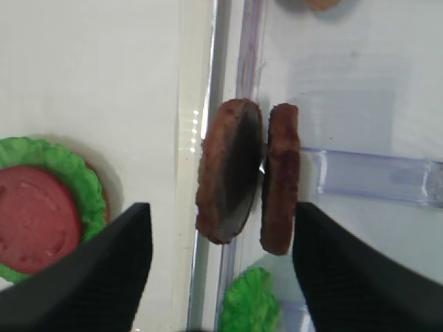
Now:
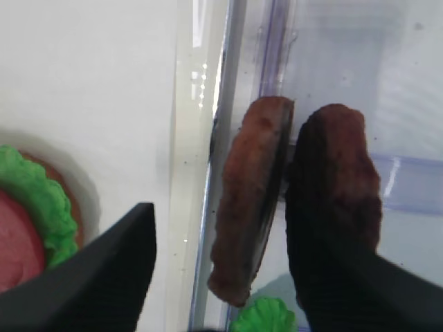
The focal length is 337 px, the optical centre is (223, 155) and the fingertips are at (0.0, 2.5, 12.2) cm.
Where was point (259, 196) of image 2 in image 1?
[223, 155]
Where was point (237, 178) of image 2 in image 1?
[209, 143]
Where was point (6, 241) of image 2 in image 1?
[54, 214]
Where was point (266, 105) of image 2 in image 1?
[232, 102]
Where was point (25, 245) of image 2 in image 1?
[68, 218]
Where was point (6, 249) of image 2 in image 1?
[54, 220]
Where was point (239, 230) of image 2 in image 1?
[211, 178]
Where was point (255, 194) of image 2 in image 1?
[220, 154]
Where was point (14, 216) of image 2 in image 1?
[62, 195]
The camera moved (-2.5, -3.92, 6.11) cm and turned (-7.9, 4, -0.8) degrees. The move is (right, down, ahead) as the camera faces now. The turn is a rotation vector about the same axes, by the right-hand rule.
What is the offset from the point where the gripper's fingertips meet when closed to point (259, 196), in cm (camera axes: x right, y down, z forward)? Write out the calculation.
Match in image 1: (223, 155)
Lens distortion: small
Without the rotation = (223, 155) rotated by (7.9, -4, 0.8) degrees = (200, 108)
Disparity in y = 108 - 196 = -88 px
Pixels from centre = 108 - 155 = -47 px
Depth = (focal length · move down - pixels from centre · move ahead) / disparity = (337 · (-3.92) - (-47) · 6.11) / (-88) = (-1321.04 - (-287.17)) / (-88) = -1033.87 / (-88) = 11.7 cm
Right of the camera = (x - centre x) · depth / focal length = (259 - 223) · 11.7 / 337 = 1.2 cm
Down from the camera = (y - centre y) · depth / focal length = (196 - 155) · 11.7 / 337 = 1.4 cm
From the fingertips = (right, down, depth) - fingertips = (1.2, 1.4, 11.7) - (0.0, 2.5, 12.2) = (1.2, -1.1, -0.5) cm
If I closed now, would that point be between the fingertips? maybe
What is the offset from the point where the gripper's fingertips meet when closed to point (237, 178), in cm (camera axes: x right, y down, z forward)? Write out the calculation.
Match in image 1: (209, 143)
Lens distortion: small
Without the rotation = (209, 143) rotated by (7.9, -4, 0.8) degrees = (185, 95)
Disparity in y = 95 - 178 = -83 px
Pixels from centre = 95 - 155 = -60 px
Depth = (focal length · move down - pixels from centre · move ahead) / disparity = (337 · (-3.92) - (-60) · 6.11) / (-83) = (-1321.04 - (-366.6)) / (-83) = -954.44 / (-83) = 11.5 cm
Right of the camera = (x - centre x) · depth / focal length = (237 - 223) · 11.5 / 337 = 0.5 cm
Down from the camera = (y - centre y) · depth / focal length = (178 - 155) · 11.5 / 337 = 0.8 cm
From the fingertips = (right, down, depth) - fingertips = (0.5, 0.8, 11.5) - (0.0, 2.5, 12.2) = (0.5, -1.7, -0.7) cm
If I closed now, would that point be between the fingertips? no
